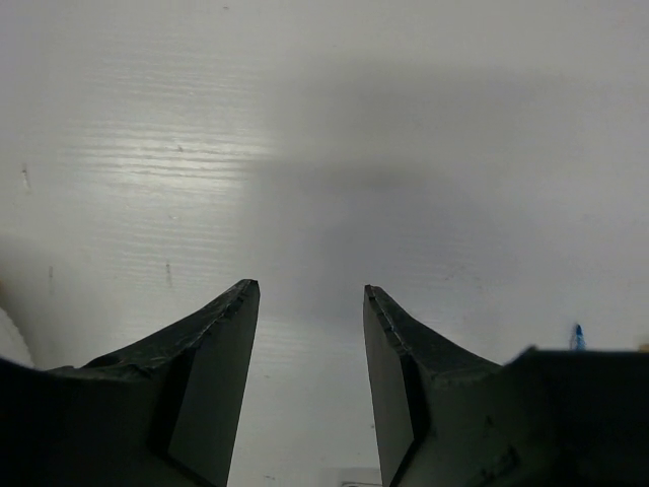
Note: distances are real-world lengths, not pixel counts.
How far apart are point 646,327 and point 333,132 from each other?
0.241 m

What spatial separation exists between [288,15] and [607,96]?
18.0cm

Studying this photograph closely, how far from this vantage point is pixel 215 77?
202 millimetres

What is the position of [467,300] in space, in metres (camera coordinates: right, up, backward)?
(0.088, -0.033, -0.244)

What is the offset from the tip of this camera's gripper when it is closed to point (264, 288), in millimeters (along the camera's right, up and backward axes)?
(-29, -7, -83)

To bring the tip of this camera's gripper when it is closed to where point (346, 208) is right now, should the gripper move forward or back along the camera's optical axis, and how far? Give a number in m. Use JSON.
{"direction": "forward", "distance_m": 0.075}

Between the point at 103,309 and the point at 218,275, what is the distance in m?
0.069

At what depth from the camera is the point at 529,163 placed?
226 millimetres

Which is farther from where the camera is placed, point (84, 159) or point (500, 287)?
point (500, 287)

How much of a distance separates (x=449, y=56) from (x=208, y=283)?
0.181 metres

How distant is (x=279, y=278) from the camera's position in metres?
0.231

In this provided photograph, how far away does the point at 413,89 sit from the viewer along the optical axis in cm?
21.1

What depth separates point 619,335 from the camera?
259 millimetres

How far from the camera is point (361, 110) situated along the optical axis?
211 mm

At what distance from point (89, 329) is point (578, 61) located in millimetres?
313

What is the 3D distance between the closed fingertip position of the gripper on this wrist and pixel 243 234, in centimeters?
8.7

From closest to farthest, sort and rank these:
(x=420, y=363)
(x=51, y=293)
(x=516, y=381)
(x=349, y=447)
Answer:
(x=516, y=381) < (x=420, y=363) < (x=51, y=293) < (x=349, y=447)

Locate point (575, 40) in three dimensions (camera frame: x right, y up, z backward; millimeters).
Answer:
(134, 111, -211)

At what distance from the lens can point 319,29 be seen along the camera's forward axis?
0.200m

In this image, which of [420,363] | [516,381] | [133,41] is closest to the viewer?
[516,381]

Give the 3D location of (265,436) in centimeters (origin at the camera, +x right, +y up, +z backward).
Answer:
(-3.9, -12.3, -25.7)

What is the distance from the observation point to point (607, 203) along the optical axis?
0.772ft

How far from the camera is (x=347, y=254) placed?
0.230 metres

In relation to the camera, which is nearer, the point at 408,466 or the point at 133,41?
the point at 408,466

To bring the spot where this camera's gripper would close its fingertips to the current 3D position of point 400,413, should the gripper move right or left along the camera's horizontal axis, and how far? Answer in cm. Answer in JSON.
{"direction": "right", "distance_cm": 2.1}

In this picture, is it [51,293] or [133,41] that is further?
[51,293]

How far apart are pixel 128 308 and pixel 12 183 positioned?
0.088 m
